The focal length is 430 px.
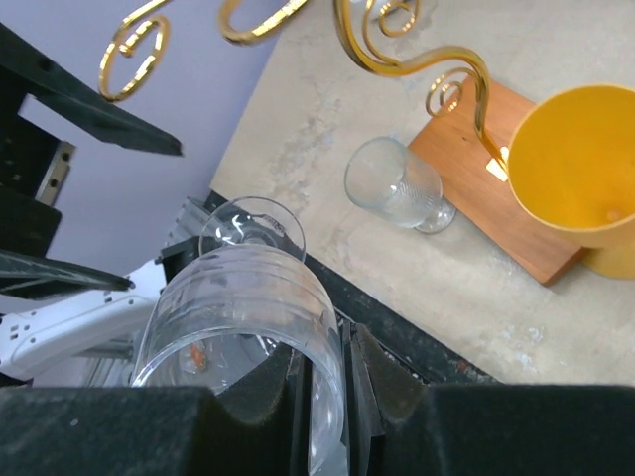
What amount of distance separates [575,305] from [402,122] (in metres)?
0.285

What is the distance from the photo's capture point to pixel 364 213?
52.6 cm

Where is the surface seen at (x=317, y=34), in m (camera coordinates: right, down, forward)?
(0.001, -0.319, 0.677)

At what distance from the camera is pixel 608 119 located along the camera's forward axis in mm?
241

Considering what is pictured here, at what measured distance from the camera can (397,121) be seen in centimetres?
52.6

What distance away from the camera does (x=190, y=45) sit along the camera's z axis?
68.6cm

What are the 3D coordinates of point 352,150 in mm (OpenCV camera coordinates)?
(46, -115, 564)

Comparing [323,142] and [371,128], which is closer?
[371,128]

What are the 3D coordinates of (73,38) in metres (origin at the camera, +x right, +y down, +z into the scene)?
(-0.331, -0.272, 0.597)

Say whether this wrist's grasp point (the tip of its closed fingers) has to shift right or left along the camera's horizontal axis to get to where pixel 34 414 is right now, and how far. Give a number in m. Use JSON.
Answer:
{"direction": "left", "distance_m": 0.026}

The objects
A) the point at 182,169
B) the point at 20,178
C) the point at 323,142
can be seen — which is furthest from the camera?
the point at 182,169

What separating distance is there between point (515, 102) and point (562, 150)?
15.9 cm

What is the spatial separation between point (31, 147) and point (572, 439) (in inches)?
11.92

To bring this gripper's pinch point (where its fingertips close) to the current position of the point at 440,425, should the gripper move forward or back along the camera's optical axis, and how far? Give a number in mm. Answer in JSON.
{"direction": "back", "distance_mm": 112}

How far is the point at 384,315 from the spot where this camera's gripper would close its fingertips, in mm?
338

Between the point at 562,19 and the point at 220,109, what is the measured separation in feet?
1.741

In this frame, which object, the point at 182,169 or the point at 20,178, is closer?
the point at 20,178

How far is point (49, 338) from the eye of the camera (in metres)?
0.470

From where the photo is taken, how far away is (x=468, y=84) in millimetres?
448

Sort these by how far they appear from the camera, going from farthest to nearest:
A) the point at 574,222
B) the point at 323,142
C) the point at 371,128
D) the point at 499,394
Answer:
the point at 323,142 > the point at 371,128 > the point at 574,222 > the point at 499,394

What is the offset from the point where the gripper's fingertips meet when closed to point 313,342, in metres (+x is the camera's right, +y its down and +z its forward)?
(-0.006, 0.003, -0.020)

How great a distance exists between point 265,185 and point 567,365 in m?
0.472

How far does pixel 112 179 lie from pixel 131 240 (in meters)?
0.114

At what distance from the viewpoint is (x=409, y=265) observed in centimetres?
46.7

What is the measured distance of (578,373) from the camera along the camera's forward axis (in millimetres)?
336

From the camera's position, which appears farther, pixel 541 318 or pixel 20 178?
pixel 541 318

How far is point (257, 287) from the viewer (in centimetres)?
14.4
